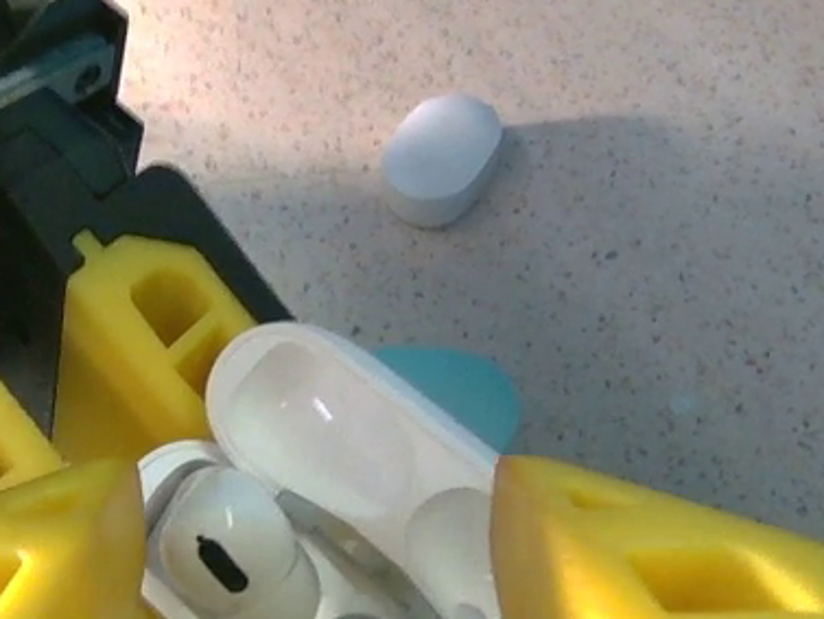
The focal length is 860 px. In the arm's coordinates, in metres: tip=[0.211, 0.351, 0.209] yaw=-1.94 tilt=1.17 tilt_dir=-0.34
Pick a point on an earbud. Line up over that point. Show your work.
Earbud: pixel (237, 563)
Where the gripper would land: (327, 547)
Offset right in the image ≈ -0.010 m
Offset up in the image ≈ -0.002 m
Image right, in the arm's axes = (cos(yaw), sin(yaw)) = (cos(-1.94), sin(-1.94)) = (-0.361, -0.933)
Image up, in the arm's axes = (-sin(yaw), cos(yaw)) = (0.933, -0.361)
Move = offset right × image right + offset up × image up = -0.010 × (-0.361, -0.933) + (-0.002) × (0.933, -0.361) = (0.002, 0.010) m
New position = tip + move = (0.211, 0.351) + (0.002, 0.010) = (0.213, 0.361) m
Distance to move = √(0.002² + 0.010²) = 0.010 m
Lined up before moving (within 0.02 m)? 0.010 < 0.02, so yes
